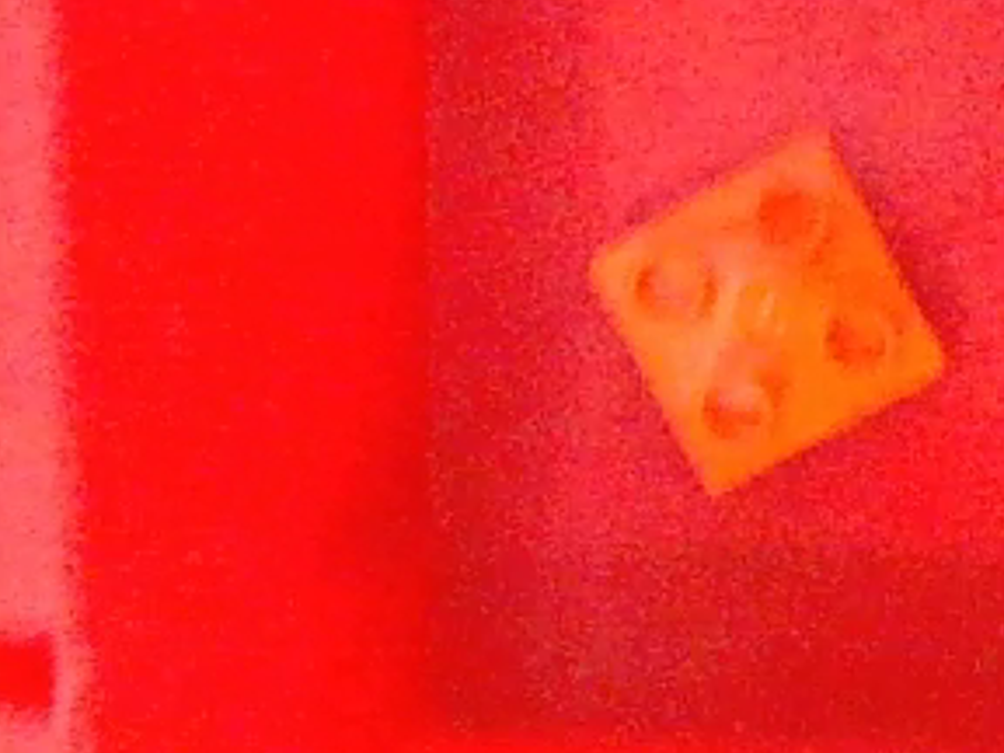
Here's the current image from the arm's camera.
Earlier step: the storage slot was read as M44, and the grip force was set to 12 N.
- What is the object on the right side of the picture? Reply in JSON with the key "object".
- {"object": "orange toy brick with four studs"}
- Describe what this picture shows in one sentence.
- A grainy, red-tinted close-up shows a square orange toy brick with four round studs, sitting at an angle on a reddish surface beside a wide bright red band.
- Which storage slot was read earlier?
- The storage slot was read as M44.
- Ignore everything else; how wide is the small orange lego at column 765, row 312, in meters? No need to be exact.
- 0.03 meters
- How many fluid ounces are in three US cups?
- Three US cups is 24 US fluid ounces.
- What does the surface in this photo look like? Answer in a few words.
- A plain red and pink surface
